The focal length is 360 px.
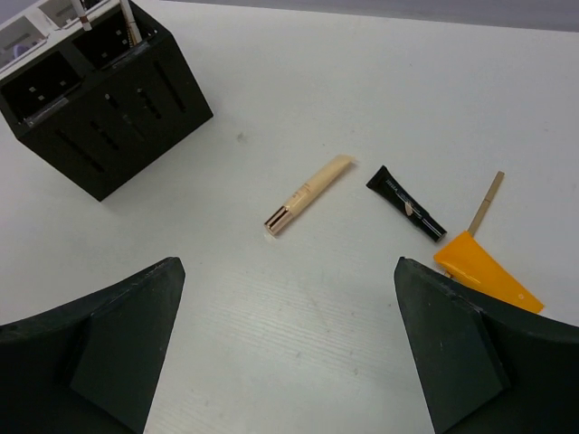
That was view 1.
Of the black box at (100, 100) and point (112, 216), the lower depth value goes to the black box at (100, 100).
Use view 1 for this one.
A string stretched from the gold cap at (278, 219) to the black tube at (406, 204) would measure 131 millimeters.
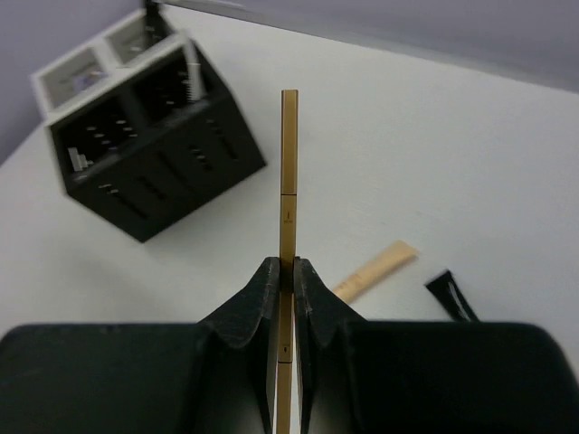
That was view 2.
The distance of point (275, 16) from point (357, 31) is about 152 millimeters.
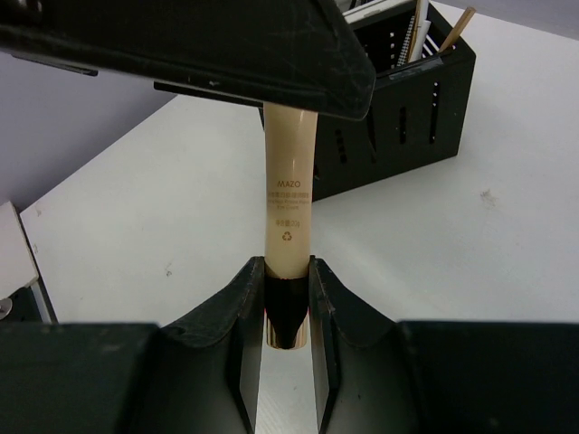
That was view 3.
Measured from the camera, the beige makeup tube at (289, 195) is 132 millimeters away.
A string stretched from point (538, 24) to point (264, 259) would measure 556 millimeters.
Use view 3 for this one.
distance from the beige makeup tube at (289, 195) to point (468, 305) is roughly 254 millimeters
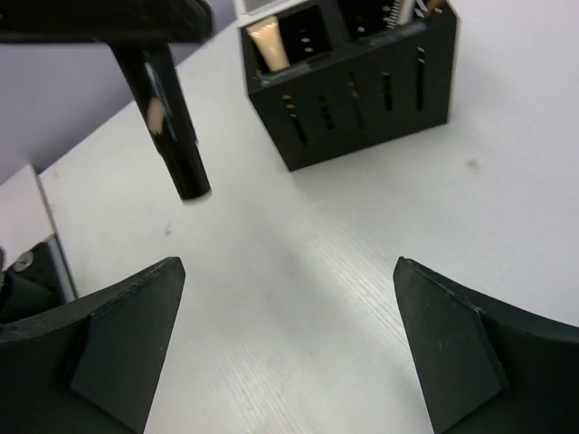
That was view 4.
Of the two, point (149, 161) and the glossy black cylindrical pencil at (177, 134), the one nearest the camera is the glossy black cylindrical pencil at (177, 134).
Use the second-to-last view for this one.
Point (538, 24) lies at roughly 474 millimeters from the camera.
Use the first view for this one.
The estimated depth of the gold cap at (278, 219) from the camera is 379 millimeters.
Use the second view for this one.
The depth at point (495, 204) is 366 millimeters.
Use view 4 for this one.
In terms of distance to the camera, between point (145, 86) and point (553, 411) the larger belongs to point (145, 86).
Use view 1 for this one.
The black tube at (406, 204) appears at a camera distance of 356 millimeters.
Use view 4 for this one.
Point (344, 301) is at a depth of 338 millimeters.
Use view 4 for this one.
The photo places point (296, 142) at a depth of 385 millimeters.
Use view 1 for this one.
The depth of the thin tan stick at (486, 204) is 358 millimeters.
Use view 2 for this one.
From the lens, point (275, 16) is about 596 millimeters away.
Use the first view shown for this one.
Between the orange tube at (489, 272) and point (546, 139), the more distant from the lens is point (546, 139).
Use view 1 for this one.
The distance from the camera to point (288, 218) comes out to 380 millimeters.
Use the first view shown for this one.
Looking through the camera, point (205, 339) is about 349 millimeters away.
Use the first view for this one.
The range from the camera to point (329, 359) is 320 millimeters.
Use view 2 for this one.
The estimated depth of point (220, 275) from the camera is 401 millimeters.
